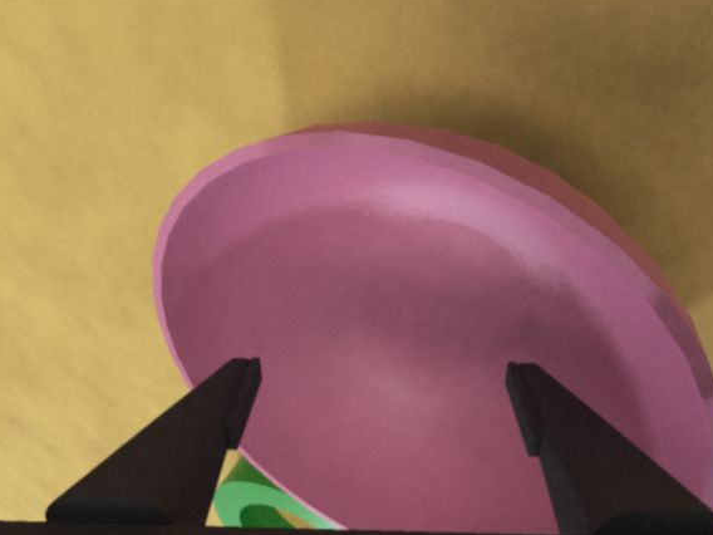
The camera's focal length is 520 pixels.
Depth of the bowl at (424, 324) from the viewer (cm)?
I'd say 18.0 centimeters.
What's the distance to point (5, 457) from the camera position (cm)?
54.4 centimeters from the camera.
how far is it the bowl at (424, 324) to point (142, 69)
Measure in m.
Around 0.129 meters.
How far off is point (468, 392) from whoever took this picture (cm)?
The camera is 18.6 centimeters from point (468, 392).
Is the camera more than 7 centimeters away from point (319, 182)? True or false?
True.
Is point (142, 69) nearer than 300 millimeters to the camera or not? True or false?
True.
